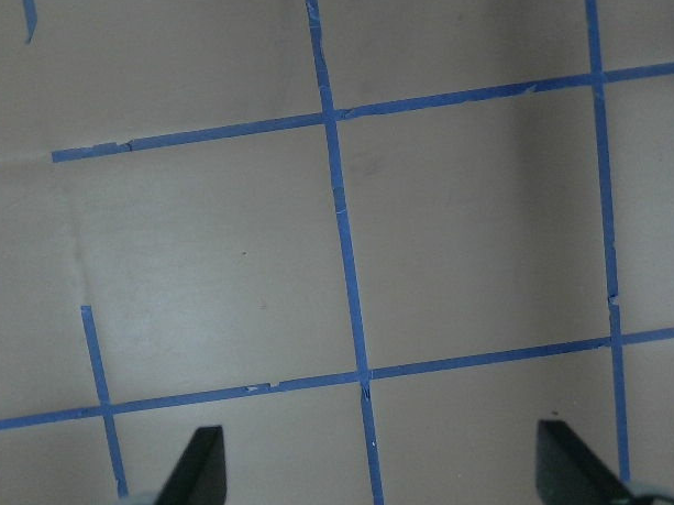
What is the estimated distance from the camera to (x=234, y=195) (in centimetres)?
46.2

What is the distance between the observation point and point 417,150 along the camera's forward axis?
456mm

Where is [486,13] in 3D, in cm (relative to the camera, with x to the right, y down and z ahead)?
(12.9, -20.6, 43.9)

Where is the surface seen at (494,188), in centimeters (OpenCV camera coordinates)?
(14.2, -5.8, 46.0)

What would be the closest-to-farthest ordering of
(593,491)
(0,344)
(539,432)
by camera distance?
(593,491)
(539,432)
(0,344)

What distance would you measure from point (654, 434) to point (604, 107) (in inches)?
12.43

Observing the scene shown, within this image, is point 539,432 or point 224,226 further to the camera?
point 224,226

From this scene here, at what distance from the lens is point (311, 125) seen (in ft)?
1.486

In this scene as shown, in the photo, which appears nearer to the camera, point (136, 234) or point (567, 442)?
point (567, 442)

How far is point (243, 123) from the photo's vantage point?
453 millimetres

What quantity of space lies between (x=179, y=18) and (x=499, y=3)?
276 millimetres

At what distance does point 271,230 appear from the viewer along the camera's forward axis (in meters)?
0.466

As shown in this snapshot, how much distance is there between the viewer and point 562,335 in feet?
1.573

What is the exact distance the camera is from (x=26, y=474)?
0.499 m

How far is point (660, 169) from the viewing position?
0.457 meters

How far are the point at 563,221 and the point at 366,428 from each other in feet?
0.875

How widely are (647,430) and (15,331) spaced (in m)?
0.609

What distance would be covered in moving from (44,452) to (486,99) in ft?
1.746

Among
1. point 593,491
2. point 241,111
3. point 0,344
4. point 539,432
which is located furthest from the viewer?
point 0,344

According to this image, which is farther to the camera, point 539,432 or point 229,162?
point 229,162

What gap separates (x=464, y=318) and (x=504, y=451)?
139mm

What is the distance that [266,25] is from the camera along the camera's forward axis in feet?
1.447

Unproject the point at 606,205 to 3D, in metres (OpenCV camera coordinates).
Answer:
(0.244, -0.043, 0.462)
